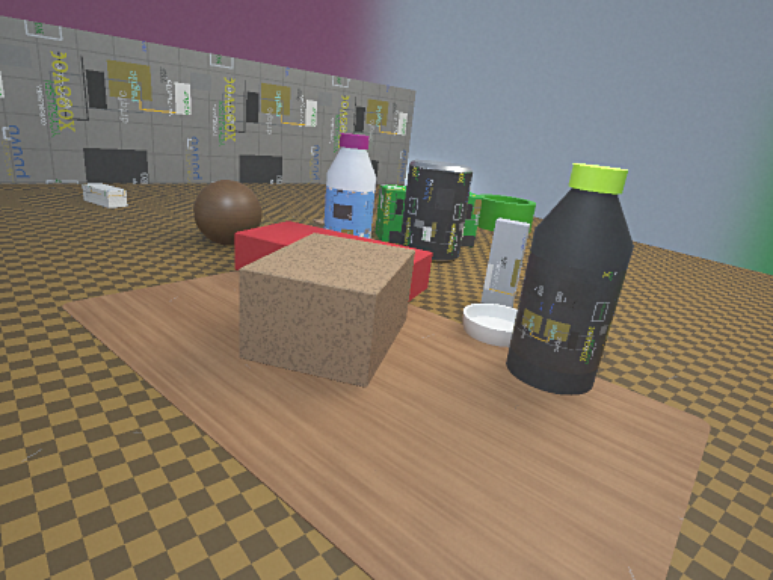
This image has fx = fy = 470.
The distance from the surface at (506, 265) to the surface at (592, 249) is 0.154 m.
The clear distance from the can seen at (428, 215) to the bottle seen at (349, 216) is 0.048 m.
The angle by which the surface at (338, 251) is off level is 0 degrees.
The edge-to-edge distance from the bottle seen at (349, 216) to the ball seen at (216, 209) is 0.071 m.
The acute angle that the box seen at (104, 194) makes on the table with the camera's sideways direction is 31 degrees.
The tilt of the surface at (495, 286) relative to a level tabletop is 90 degrees.
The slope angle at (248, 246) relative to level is 90 degrees.
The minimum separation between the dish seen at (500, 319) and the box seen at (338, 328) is 0.044 m.
